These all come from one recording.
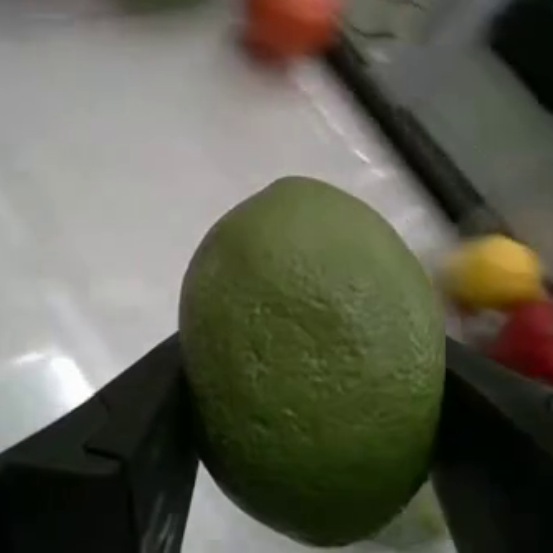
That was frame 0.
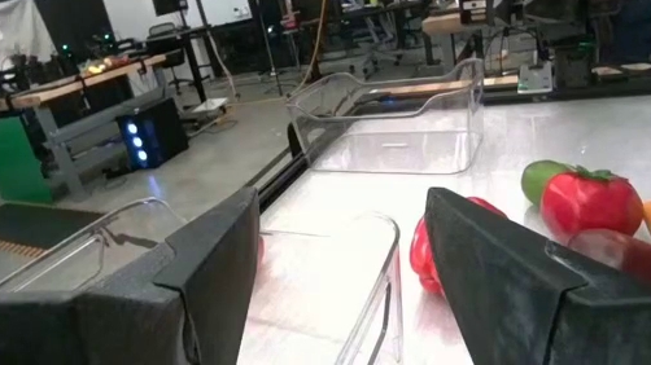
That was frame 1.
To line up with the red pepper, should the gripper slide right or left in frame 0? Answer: Right
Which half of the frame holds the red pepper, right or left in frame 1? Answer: Right
